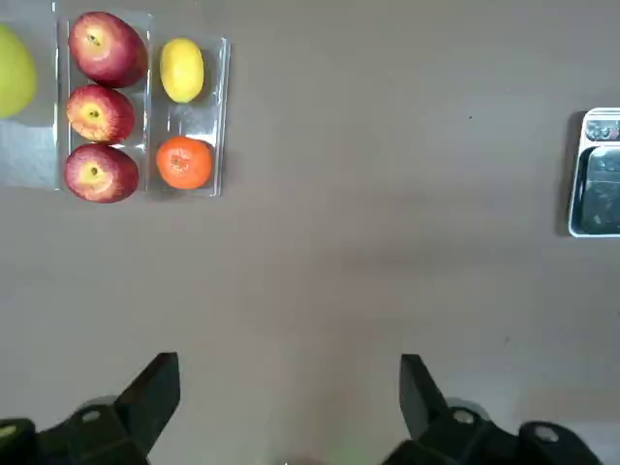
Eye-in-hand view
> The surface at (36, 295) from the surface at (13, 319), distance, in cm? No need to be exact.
6 centimeters
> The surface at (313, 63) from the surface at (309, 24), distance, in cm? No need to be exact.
6 centimeters
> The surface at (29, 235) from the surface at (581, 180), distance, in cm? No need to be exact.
90 centimeters
